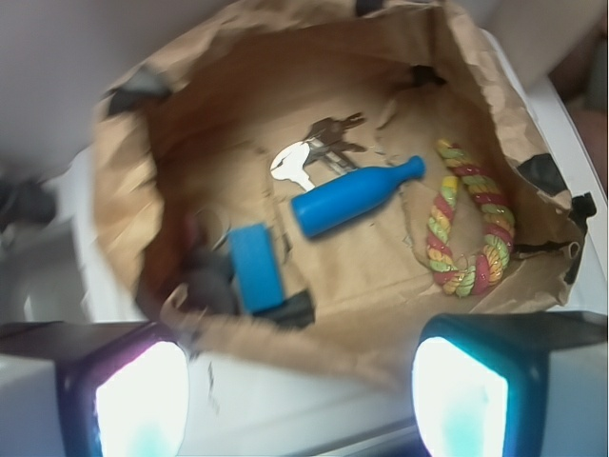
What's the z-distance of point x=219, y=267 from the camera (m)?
Roughly 0.233m.
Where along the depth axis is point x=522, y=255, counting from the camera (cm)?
It's roughly 18.2cm from the lens.
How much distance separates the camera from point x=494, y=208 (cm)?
About 21.1cm.
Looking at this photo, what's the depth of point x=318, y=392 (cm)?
23.1cm.
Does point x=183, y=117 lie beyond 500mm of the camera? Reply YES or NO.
NO.
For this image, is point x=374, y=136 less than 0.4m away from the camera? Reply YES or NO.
YES.
